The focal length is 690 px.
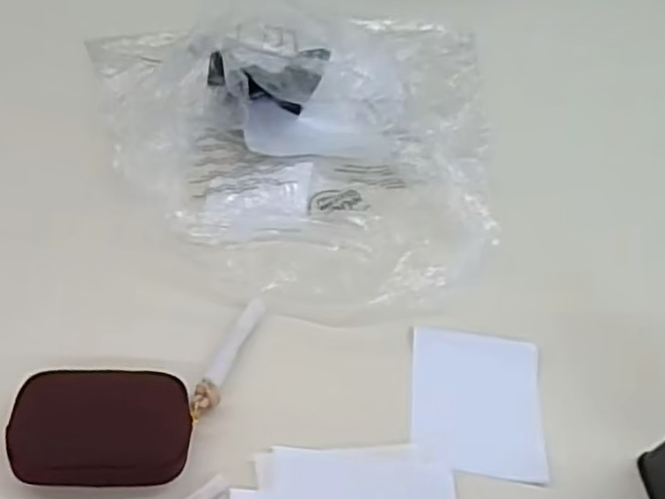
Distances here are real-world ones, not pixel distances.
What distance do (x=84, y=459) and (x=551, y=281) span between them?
40.1 centimetres

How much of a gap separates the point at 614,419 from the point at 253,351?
251mm

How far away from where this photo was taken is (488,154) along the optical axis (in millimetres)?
695

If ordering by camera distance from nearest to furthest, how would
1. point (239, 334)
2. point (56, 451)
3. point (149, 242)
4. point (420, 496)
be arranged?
point (56, 451)
point (420, 496)
point (239, 334)
point (149, 242)

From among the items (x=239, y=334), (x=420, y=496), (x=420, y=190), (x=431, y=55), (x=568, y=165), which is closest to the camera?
(x=420, y=496)

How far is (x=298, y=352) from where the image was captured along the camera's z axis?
19.52 inches

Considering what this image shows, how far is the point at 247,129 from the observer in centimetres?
66.4

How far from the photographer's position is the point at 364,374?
498 millimetres

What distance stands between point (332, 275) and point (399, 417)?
0.419ft

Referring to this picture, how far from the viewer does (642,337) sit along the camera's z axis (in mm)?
565

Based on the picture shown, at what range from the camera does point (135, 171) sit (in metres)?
0.59

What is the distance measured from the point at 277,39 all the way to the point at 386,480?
1.646ft

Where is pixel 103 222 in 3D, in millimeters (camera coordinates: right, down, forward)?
(-193, -23, 561)

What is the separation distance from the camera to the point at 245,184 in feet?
1.98

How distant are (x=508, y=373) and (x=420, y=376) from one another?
6.2 cm

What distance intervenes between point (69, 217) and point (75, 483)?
24.9 cm

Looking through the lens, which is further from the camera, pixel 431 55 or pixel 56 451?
pixel 431 55

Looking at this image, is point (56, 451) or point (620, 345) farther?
point (620, 345)

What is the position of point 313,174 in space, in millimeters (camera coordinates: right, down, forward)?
(-21, -64, 630)

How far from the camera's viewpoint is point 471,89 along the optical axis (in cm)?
76.2

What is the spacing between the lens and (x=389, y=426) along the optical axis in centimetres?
47.6

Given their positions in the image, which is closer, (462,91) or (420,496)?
(420,496)

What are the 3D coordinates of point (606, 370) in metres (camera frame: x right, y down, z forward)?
(0.193, 0.092, 0.539)
